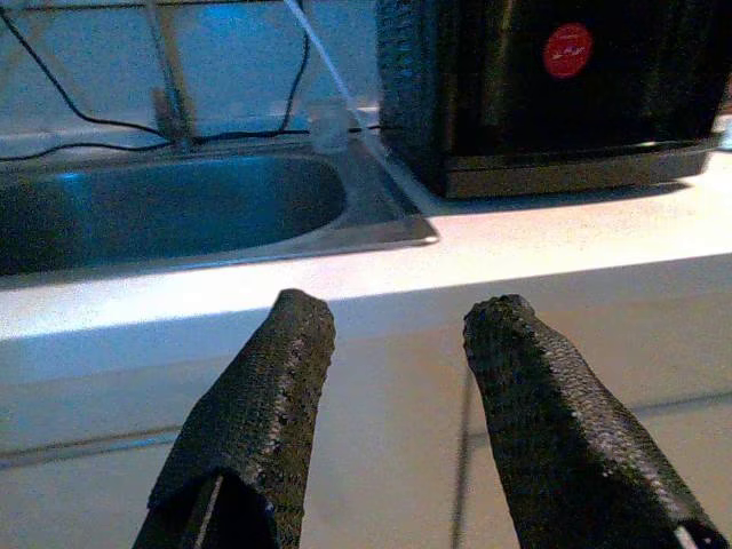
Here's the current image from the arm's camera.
From where the camera is, is the spot at pixel 264,196 the more distant one compared to the spot at pixel 652,272?
Options: No | Yes
Yes
Tell me the distance from the viewpoint to the spot at pixel 112,376.
Options: 30.7 cm | 47.4 cm | 19.8 cm
30.7 cm
Seen from the camera, which is farther off, the spot at pixel 18,387 or the spot at pixel 78,149?
Options: the spot at pixel 78,149 | the spot at pixel 18,387
the spot at pixel 78,149
Which lies at a shorter distance from the camera: the spot at pixel 191,281 or the spot at pixel 335,237?
Options: the spot at pixel 335,237 | the spot at pixel 191,281
the spot at pixel 191,281
Measure how far the spot at pixel 652,272 and the spot at pixel 18,387 are from each other.
Options: 22.1 cm | 31.4 cm | 44.6 cm
44.6 cm
what's the real distance the spot at pixel 112,376 to the spot at pixel 78,149
Options: 123.6 cm | 56.5 cm | 25.8 cm | 11.8 cm
56.5 cm
